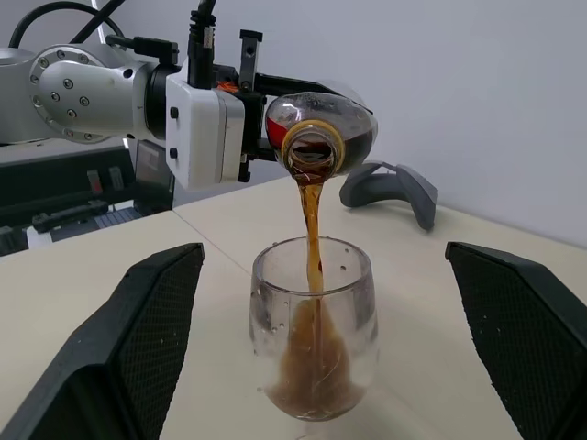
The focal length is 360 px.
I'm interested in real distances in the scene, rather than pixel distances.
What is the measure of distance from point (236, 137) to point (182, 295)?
11.6 centimetres

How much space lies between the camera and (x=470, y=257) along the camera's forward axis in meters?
0.090

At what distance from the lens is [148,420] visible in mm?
66

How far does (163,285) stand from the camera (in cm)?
7.3

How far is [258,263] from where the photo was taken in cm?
21.0

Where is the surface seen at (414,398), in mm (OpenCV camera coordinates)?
(106, 147, 294)

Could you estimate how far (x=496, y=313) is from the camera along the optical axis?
0.256 feet

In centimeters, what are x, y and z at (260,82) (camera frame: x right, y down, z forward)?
(-1.5, -8.2, 21.6)

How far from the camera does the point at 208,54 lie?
17.8 cm

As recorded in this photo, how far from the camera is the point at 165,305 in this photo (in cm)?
7.4

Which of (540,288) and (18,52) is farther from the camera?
(18,52)

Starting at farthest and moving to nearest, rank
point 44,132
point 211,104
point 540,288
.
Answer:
point 44,132 > point 211,104 > point 540,288

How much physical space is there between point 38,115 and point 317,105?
0.181 meters

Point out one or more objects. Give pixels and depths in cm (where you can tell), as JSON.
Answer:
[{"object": "drink", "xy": [312, 229]}, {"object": "bottle", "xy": [321, 127], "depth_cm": 16.6}]

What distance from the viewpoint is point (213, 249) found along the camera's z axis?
0.550 metres

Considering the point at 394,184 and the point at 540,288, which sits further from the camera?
the point at 394,184

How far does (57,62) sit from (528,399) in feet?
0.876

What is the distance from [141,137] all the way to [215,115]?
3.35 inches
